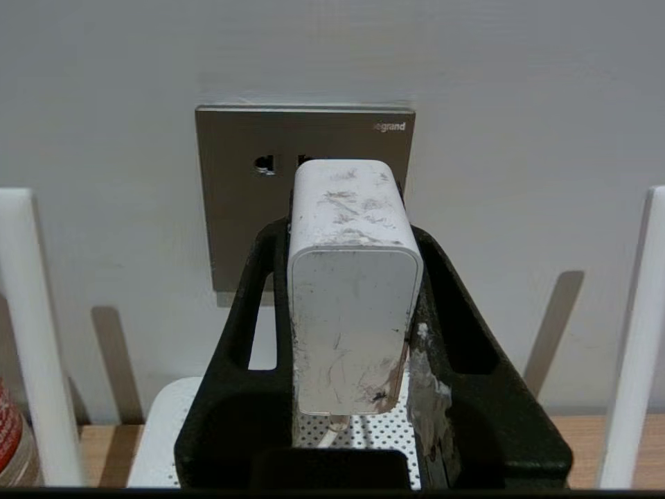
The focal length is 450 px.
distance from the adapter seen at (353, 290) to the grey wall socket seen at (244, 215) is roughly 4.5in
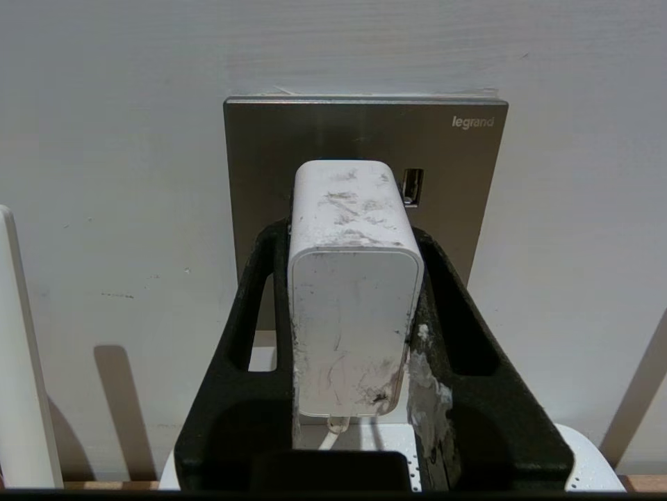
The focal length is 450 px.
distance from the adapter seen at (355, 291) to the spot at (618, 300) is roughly 5.7in
